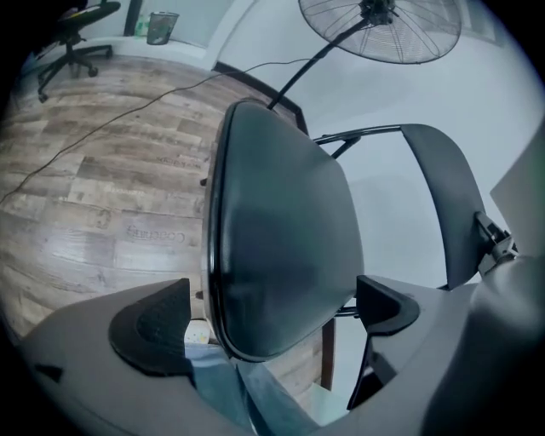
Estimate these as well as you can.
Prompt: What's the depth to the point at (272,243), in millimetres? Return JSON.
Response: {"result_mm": 127}

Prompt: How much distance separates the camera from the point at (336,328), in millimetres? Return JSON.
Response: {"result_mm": 608}

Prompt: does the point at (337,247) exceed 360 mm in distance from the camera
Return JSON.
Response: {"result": false}

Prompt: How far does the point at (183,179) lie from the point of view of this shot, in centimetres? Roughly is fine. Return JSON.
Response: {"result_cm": 45}

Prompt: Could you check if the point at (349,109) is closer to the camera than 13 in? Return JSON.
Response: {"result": false}

